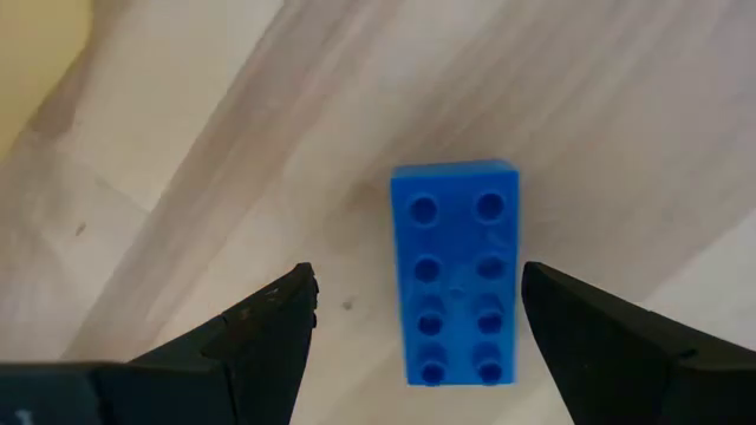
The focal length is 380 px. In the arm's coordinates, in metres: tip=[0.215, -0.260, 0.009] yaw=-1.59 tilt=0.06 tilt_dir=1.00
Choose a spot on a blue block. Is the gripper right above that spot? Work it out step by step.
Blue block: pixel (455, 200)
Spot straight below the gripper: (416, 283)
Error right in the picture ≈ 0.008 m
Error up in the picture ≈ 0.026 m
Picture right, in the arm's axes = (cos(yaw), sin(yaw)) = (cos(-1.59), sin(-1.59)) = (-0.019, -1.000)
Picture up, in the arm's axes = (-sin(yaw), cos(yaw)) = (1.000, -0.019)
Move = error right × picture right + error up × picture up = 0.008 × (-0.019, -1.000) + 0.026 × (1.000, -0.019) = (0.026, -0.008) m
Goal = tip + move = (0.215, -0.260) + (0.026, -0.008) = (0.241, -0.268) m
Distance to move = √(0.026² + (-0.008)²) = 0.027 m
Lined up (within 0.02 m)? 0.027 ≥ 0.02, so no
